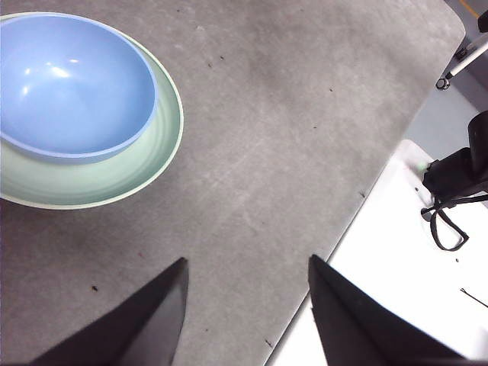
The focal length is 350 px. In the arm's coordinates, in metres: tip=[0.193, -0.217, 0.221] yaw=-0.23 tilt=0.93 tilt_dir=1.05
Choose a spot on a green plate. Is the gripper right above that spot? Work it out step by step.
Green plate: at (31, 182)
Spot straight below the gripper: (166, 332)
Gap right in the image ≈ -0.115 m
Gap up in the image ≈ 0.092 m
Image right, in the arm's axes = (cos(yaw), sin(yaw)) = (cos(-0.23), sin(-0.23)) = (0.974, -0.228)
Image up, in the arm's axes = (-sin(yaw), cos(yaw)) = (0.228, 0.974)
Move = gap right * image right + gap up * image up = -0.115 * (0.974, -0.228) + 0.092 * (0.228, 0.974) = (-0.091, 0.116) m
Target = tip + move = (0.193, -0.217) + (-0.091, 0.116) = (0.102, -0.101) m
Length of the move = sqrt((-0.091)^2 + 0.116^2) = 0.147 m
Lined up (within 0.02 m)? 0.147 >= 0.02, so no
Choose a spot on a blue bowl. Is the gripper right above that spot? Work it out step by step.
Blue bowl: at (78, 99)
Spot straight below the gripper: (166, 332)
Gap right in the image ≈ -0.104 m
Gap up in the image ≈ 0.185 m
Image right, in the arm's axes = (cos(yaw), sin(yaw)) = (cos(-0.23), sin(-0.23)) = (0.974, -0.228)
Image up, in the arm's axes = (-sin(yaw), cos(yaw)) = (0.228, 0.974)
Move = gap right * image right + gap up * image up = -0.104 * (0.974, -0.228) + 0.185 * (0.228, 0.974) = (-0.059, 0.204) m
Target = tip + move = (0.193, -0.217) + (-0.059, 0.204) = (0.134, -0.013) m
Length of the move = sqrt((-0.059)^2 + 0.204^2) = 0.212 m
Lined up (within 0.02 m)? 0.212 >= 0.02, so no
